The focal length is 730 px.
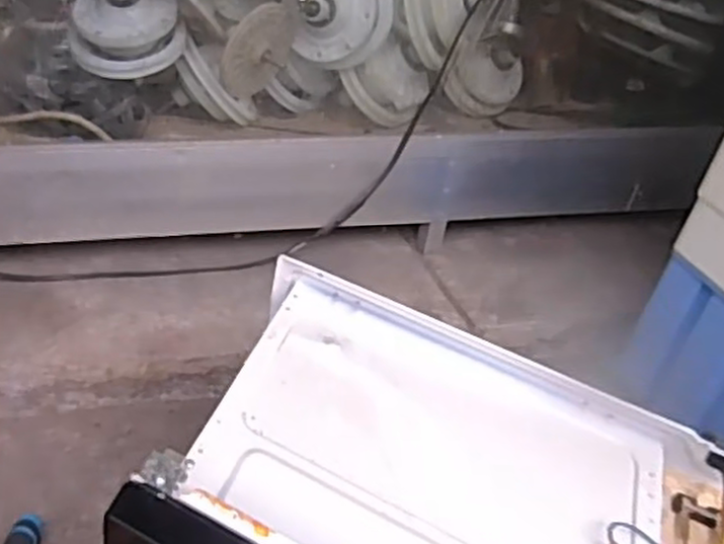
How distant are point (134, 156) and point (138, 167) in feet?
0.05

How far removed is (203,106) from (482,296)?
457 mm

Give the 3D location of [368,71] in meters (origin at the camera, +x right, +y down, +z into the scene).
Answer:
(0.002, -0.266, 0.950)

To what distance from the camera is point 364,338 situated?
26.45 inches

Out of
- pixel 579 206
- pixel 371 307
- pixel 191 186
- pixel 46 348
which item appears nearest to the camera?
pixel 371 307

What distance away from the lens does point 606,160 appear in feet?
3.77

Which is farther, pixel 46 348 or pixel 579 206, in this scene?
pixel 579 206

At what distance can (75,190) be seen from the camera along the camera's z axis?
2.830ft

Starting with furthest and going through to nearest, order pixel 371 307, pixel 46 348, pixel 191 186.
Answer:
pixel 191 186
pixel 46 348
pixel 371 307

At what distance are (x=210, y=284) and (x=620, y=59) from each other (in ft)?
2.62

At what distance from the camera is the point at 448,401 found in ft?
2.12

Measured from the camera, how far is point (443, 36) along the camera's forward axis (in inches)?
37.39

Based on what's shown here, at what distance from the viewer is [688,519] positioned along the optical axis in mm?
663

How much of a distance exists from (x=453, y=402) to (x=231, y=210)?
1.411 ft

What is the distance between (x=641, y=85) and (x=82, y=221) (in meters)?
0.94

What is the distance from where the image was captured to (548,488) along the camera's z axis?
616mm

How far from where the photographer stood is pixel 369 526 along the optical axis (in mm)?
557

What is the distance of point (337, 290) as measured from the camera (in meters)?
0.70

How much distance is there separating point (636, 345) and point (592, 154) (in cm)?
28.5

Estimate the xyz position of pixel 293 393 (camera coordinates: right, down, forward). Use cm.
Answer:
(-6.2, 9.5, 61.5)

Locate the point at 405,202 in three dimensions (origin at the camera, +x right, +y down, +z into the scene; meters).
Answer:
(0.051, -0.105, 1.057)

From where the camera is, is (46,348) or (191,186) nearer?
(46,348)
